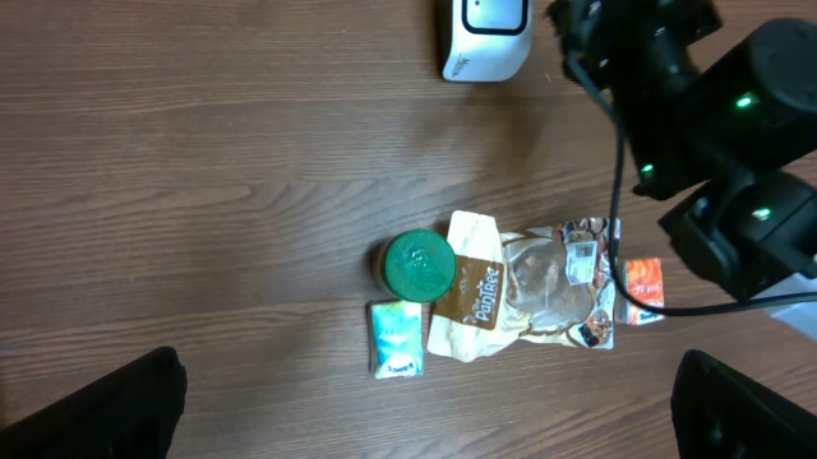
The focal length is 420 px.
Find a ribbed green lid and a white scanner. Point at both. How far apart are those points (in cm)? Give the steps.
Ribbed green lid: at (421, 259), depth ≈ 36.9 cm
White scanner: at (487, 26), depth ≈ 42.4 cm
Difference in the image plane ≈ 24.6 cm
Depth difference = 42.4 − 36.9 = 5.5 cm
Total distance = √(difference in the image plane² + depth difference²) = √(24.6² + 5.5²) = 25.2 cm
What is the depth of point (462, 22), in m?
0.42
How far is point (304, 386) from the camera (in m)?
0.42
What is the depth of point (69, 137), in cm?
39.3
